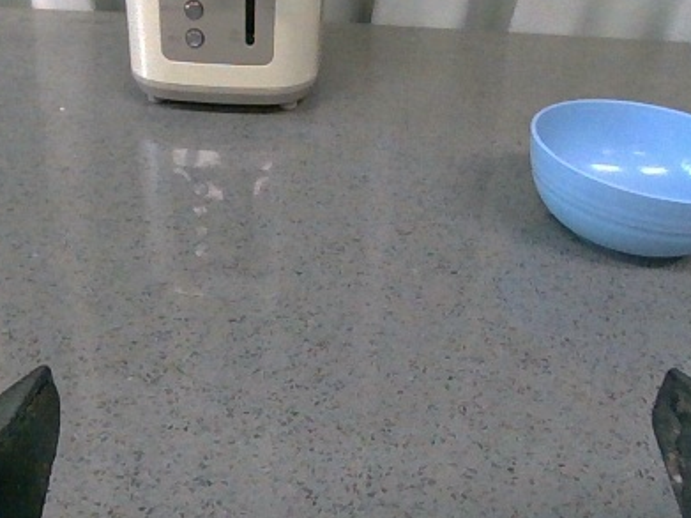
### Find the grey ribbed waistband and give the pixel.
Grey ribbed waistband not found

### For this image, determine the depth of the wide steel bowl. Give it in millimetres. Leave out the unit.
Not in view

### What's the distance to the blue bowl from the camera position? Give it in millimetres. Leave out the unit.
468

